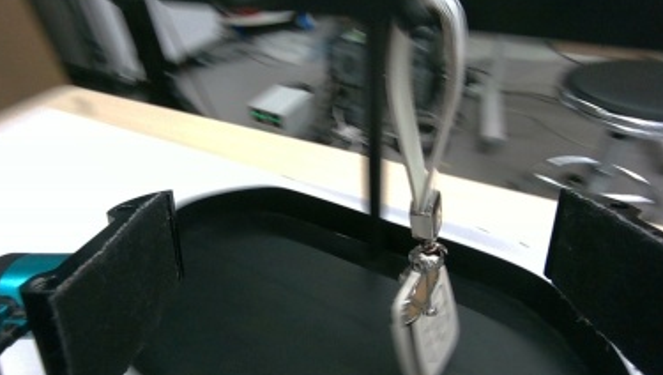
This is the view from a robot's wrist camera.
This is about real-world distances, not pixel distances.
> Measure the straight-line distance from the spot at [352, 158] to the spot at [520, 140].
57.2 inches
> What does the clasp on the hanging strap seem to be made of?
It seems to be made of shiny, silver-coloured metal.
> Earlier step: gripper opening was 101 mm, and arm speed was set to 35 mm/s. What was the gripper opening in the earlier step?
The gripper opening was 101 mm.
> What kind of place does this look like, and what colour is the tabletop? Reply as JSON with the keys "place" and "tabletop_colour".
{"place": "workshop or lab", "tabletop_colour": "white"}
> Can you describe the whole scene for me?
A pale strap with a metal clasp and a light-coloured tag hangs over a black tray on a white table. Dark gripper pads show at the left and right edges, with something teal beside the left one. Behind the table are a round black stool, cables and some blurry equipment on a grey floor.
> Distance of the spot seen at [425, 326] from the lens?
7.3 inches
